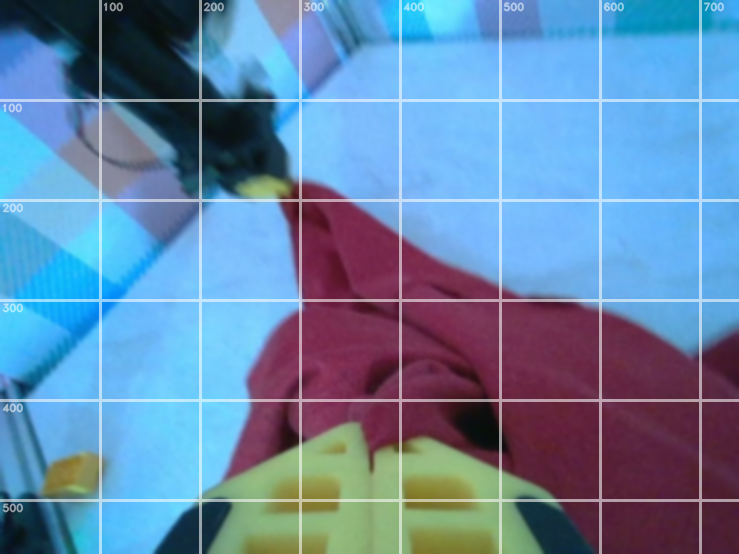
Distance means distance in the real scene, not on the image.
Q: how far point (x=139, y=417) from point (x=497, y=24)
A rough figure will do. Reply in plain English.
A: Around 63 centimetres, point to point.
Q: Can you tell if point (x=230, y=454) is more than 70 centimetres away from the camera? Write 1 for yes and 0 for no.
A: 0
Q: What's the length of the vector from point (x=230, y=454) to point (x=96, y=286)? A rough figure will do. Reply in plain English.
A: Best guess: 39 centimetres.
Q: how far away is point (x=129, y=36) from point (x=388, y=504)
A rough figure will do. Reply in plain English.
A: My estimate is 33 centimetres.
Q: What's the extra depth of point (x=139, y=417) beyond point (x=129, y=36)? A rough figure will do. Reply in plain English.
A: I'd say 16 centimetres.
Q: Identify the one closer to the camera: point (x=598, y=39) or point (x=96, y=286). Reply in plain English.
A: Point (x=598, y=39) is closer to the camera.
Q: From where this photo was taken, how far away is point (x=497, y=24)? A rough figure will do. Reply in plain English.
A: The camera is 58 centimetres from point (x=497, y=24).
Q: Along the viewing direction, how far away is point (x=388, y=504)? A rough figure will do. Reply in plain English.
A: Depth: 6 centimetres.
